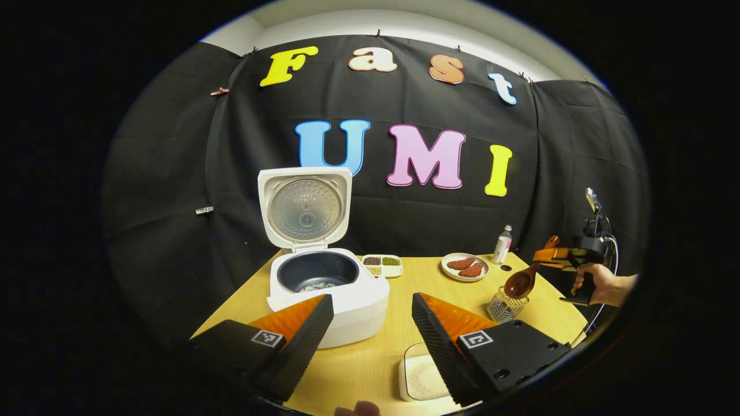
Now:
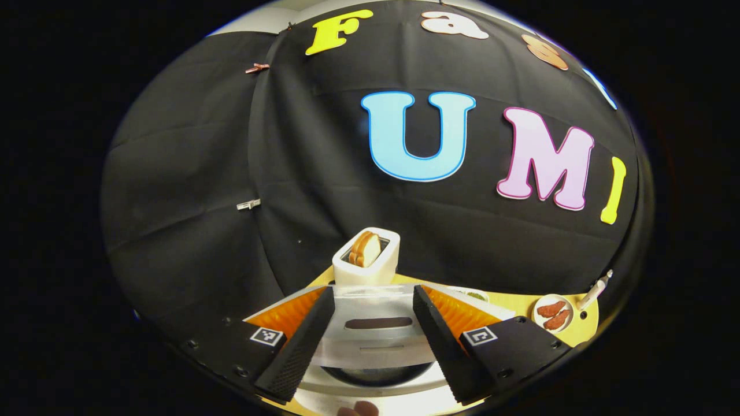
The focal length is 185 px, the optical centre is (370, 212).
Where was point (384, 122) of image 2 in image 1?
[309, 142]
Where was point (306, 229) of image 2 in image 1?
[252, 228]
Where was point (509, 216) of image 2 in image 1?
[401, 199]
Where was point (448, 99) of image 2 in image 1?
[352, 124]
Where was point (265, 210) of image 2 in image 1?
[217, 215]
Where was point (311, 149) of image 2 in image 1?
[257, 163]
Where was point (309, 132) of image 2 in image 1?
[256, 150]
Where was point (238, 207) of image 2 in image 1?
[196, 212]
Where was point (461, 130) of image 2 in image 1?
[359, 144]
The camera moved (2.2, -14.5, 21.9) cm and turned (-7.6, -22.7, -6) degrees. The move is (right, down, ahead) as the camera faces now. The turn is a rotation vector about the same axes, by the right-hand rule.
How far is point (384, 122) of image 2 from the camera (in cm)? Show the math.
Match in image 1: (309, 142)
Lens distortion: too large to triangulate
Depth ≈ 45.7 cm
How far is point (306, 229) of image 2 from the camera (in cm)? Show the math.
Match in image 1: (252, 228)
Lens distortion: too large to triangulate
Depth ≈ 71.9 cm
